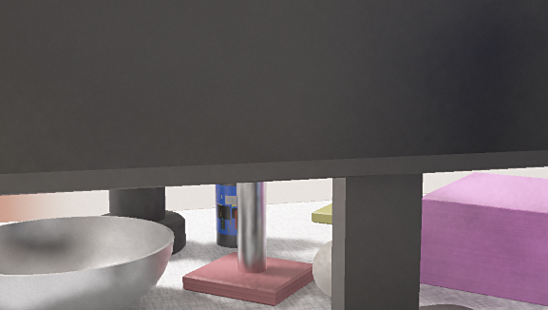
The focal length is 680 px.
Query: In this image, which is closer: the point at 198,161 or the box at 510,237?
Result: The point at 198,161.
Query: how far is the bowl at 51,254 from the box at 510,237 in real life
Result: ~41.4 centimetres.
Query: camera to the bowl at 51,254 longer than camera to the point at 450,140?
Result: Yes.
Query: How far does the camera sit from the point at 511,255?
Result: ~58.4 centimetres.
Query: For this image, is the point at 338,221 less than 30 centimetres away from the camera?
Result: No.
